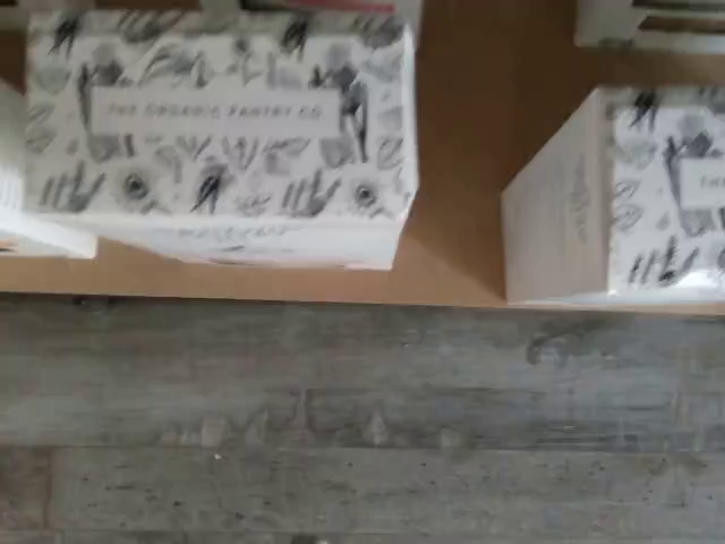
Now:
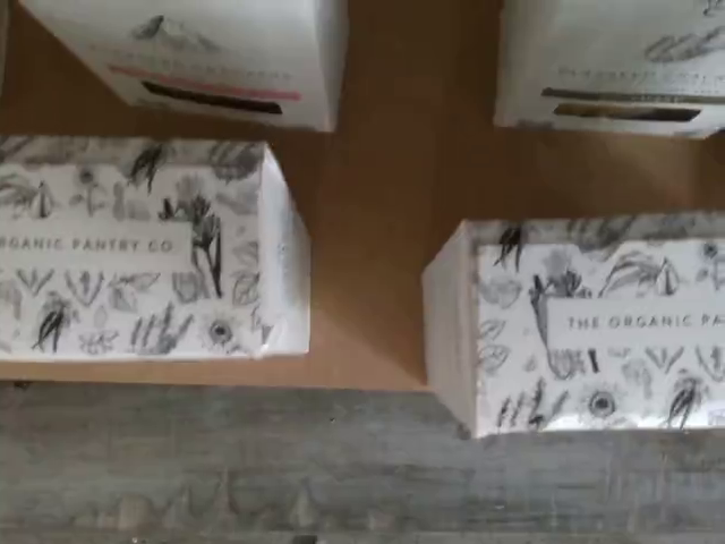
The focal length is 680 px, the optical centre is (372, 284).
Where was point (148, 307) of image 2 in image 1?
[299, 172]
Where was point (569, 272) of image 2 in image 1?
[701, 134]
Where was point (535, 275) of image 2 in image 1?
[669, 137]
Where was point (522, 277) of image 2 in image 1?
[656, 138]
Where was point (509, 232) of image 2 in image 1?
[642, 97]
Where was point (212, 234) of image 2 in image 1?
[359, 100]
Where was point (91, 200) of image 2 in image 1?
[245, 69]
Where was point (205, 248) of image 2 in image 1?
[352, 114]
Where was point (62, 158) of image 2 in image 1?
[219, 29]
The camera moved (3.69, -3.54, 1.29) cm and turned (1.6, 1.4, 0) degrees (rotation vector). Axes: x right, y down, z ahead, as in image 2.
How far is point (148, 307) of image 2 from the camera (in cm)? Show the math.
Match in image 1: (299, 172)
Lens distortion: small
With the camera's turn undone = (299, 172) rotated by (-1.6, -1.4, 0) degrees = (282, 191)
Parallax in x = 282 − 148 = 134 px
Pixels from centre = 282 − 372 = -90 px
Depth = (focal length × move right − pixels from centre × move ahead) ÷ parallax = (680 × 3.69 − (-90) × 1.29) ÷ 134 = (2509.2 − (-116.1)) ÷ 134 = 2625.3 ÷ 134 = 19.6 cm
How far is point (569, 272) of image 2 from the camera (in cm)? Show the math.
Match in image 1: (701, 134)
Lens distortion: small
With the camera's turn undone = (701, 134) rotated by (-1.6, -1.4, 0) degrees = (679, 155)
Parallax in y = 155 − 272 = -117 px
Pixels from centre = 155 − 284 = -129 px
Depth = (focal length × move down − pixels from centre × move ahead) ÷ parallax = (680 × (-3.54) − (-129) × 1.29) ÷ (-117) = (-2407.2 − (-166.41)) ÷ (-117) = -2240.79 ÷ (-117) = 19.2 cm
